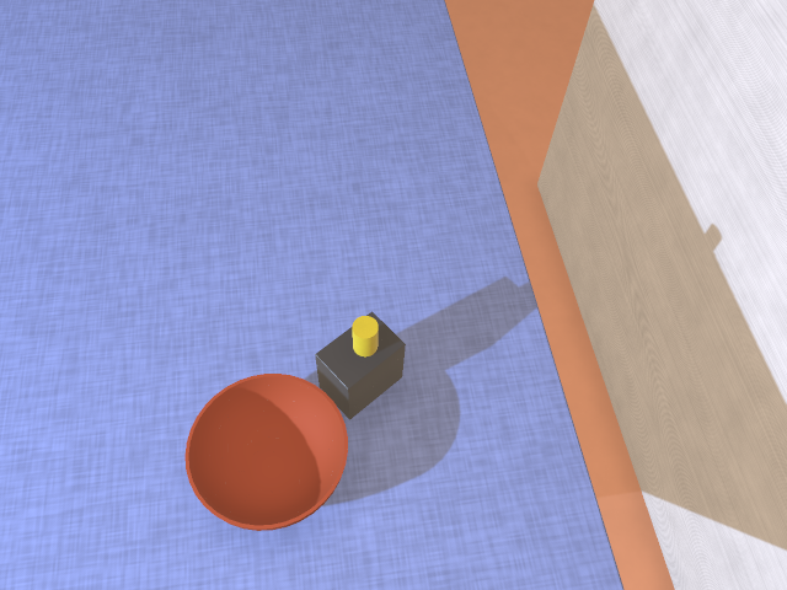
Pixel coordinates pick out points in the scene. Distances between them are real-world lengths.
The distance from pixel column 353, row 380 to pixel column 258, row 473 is 12.4 centimetres.
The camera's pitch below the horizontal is 58 degrees.
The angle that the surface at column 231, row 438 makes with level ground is 41 degrees.
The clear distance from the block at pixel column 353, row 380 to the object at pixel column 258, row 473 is 1.2 centimetres.
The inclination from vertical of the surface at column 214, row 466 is 42 degrees.
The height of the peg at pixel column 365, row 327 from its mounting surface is 3.4 centimetres.
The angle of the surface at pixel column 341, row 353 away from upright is 90 degrees.
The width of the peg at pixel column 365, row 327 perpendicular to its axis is 2.2 centimetres.
